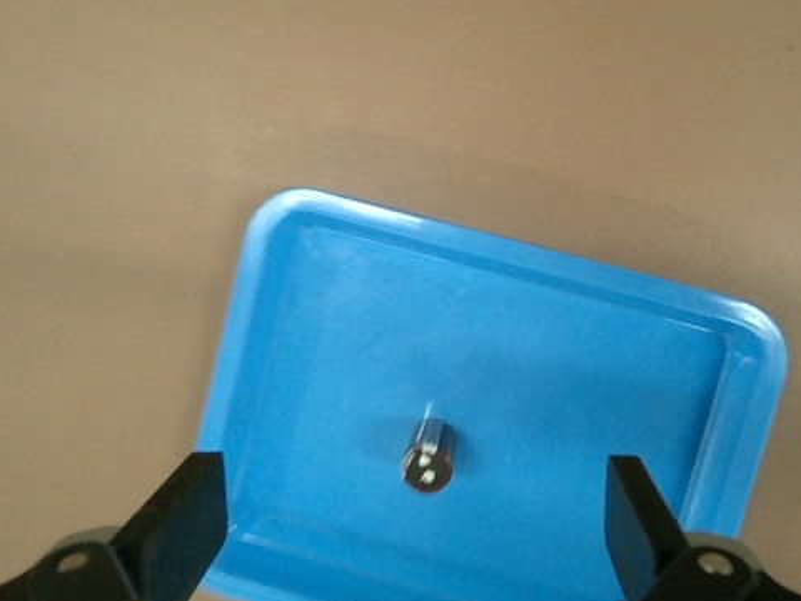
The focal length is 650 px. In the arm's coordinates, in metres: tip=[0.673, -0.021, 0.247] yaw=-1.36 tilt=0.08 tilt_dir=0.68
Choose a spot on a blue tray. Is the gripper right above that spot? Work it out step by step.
Blue tray: at (374, 318)
Going straight down, the gripper lands at: (455, 337)
Offset right in the picture ≈ -0.052 m
Offset up in the picture ≈ 0.013 m
Picture right, in the arm's axes = (cos(yaw), sin(yaw)) = (cos(-1.36), sin(-1.36)) = (0.209, -0.978)
Picture up, in the arm's axes = (-sin(yaw), cos(yaw)) = (0.978, 0.209)
Move = offset right × picture right + offset up × picture up = -0.052 × (0.209, -0.978) + 0.013 × (0.978, 0.209) = (0.002, 0.054) m
Target = tip + move = (0.673, -0.021) + (0.002, 0.054) = (0.675, 0.033) m
Length of the move = √(0.002² + 0.054²) = 0.054 m
Lined up (within 0.02 m)? 0.054 ≥ 0.02, so no
